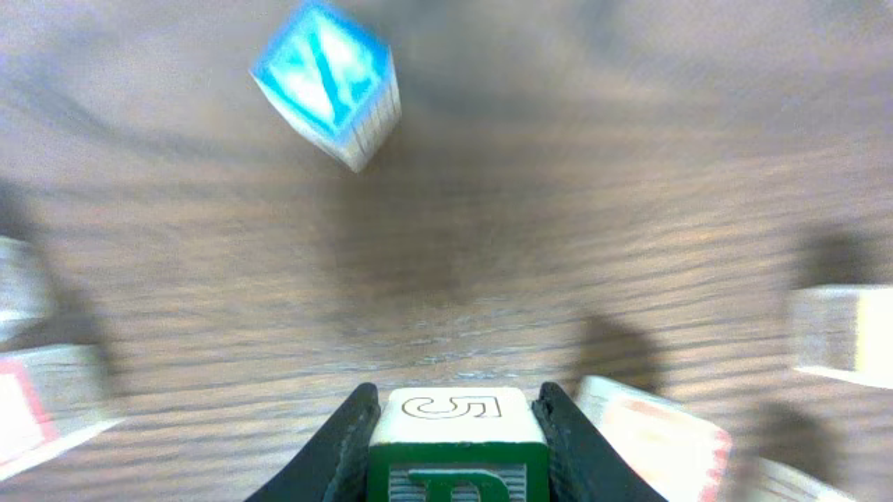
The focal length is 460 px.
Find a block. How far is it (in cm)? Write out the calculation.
Location: (456, 444)
Endpoints: (370, 444), (546, 444)
Span in pixels = 546 − 370 = 176 px
Actual span ≈ 2.8 cm
Distance = focal length × actual span ÷ span in pixels = 460 × 2.8 ÷ 176 = 7.3 cm
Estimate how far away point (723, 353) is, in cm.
16.3
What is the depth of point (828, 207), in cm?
16.8
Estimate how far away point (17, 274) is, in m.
0.150
